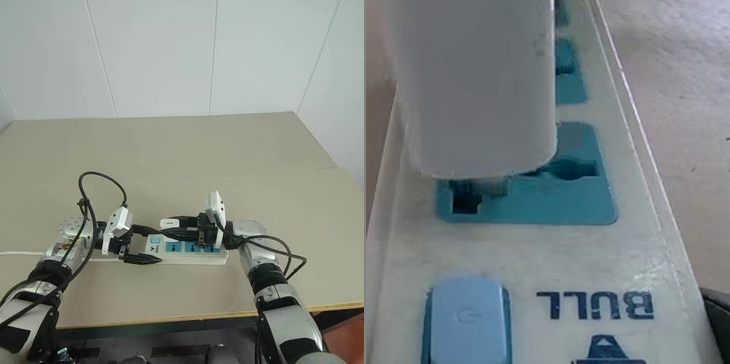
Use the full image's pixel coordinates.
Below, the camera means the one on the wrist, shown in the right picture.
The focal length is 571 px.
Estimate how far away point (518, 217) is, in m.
0.106
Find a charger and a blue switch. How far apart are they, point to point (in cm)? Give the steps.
Charger: pixel (467, 48), depth ~ 7.7 cm
Blue switch: pixel (467, 337), depth ~ 8.3 cm
Offset across the image ~ 4.0 cm
Depth offset = 8.3 - 7.7 = 0.6 cm
Straight-line distance = sqrt(offset across the image**2 + depth offset**2) = sqrt(4.0**2 + 0.6**2) = 4.0 cm
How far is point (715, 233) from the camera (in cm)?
15.3
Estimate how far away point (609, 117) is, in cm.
13.1
